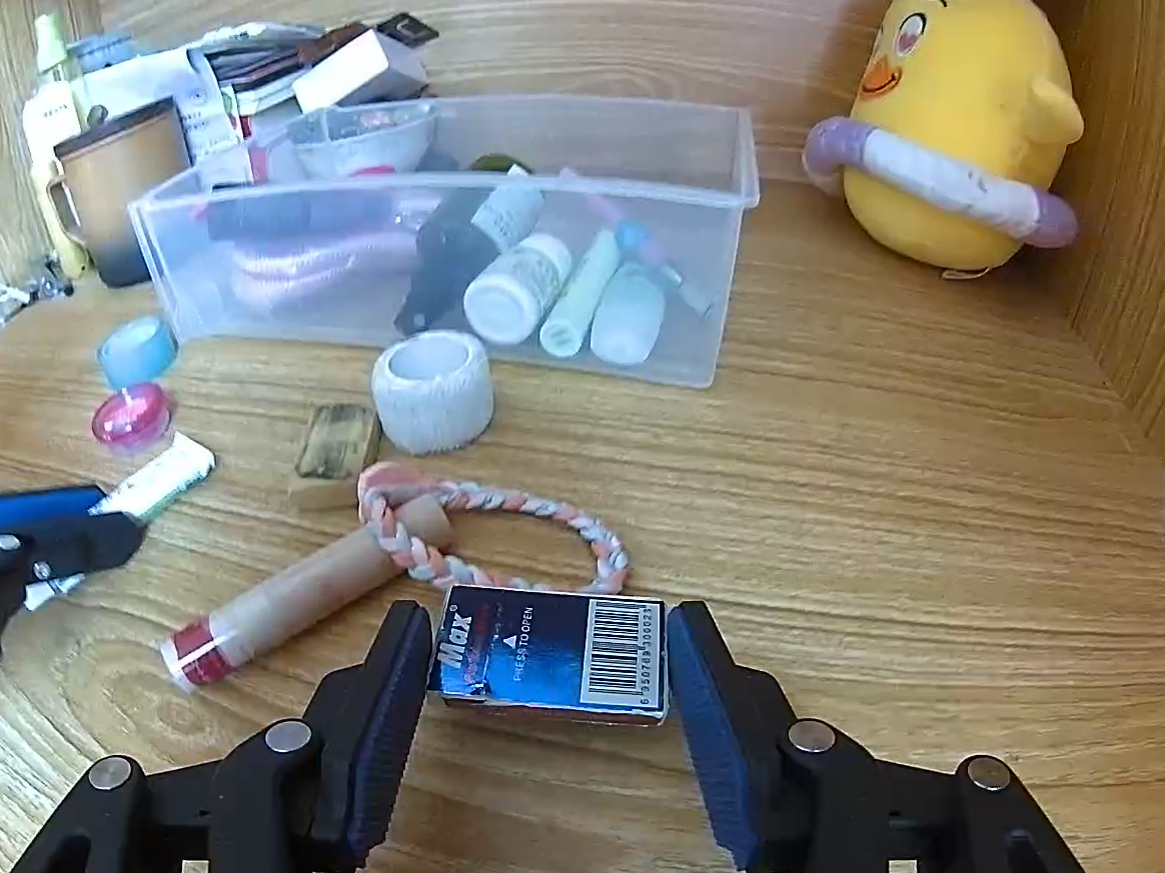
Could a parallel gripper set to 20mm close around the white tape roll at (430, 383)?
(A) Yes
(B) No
(B) No
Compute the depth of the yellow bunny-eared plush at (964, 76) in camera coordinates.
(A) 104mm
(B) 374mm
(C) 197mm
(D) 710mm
(C) 197mm
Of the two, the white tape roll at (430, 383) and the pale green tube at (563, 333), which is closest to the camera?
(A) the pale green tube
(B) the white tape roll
(B) the white tape roll
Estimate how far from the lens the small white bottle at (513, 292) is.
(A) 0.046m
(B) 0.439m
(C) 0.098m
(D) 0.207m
(D) 0.207m
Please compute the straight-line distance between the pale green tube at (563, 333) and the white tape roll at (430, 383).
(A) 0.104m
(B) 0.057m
(B) 0.057m
